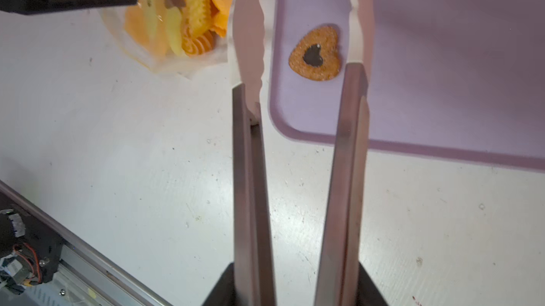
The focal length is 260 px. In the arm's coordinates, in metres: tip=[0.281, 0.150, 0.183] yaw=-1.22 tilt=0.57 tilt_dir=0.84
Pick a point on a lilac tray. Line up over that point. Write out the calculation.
Lilac tray: at (497, 20)
Spot straight below the gripper: (349, 189)
Error right in the picture ≈ 0.128 m
Error up in the picture ≈ 0.146 m
Picture right, in the arm's axes = (cos(yaw), sin(yaw)) = (cos(-1.22), sin(-1.22)) = (0.344, -0.939)
Picture up, in the arm's axes = (-sin(yaw), cos(yaw)) = (0.939, 0.344)
Move = error right * picture right + error up * picture up = 0.128 * (0.344, -0.939) + 0.146 * (0.939, 0.344) = (0.181, -0.070) m
Target = tip + move = (0.281, 0.150) + (0.181, -0.070) = (0.462, 0.080) m
Distance to move = sqrt(0.181^2 + (-0.070)^2) = 0.194 m
Already lined up (within 0.02 m)? 0.194 >= 0.02, so no
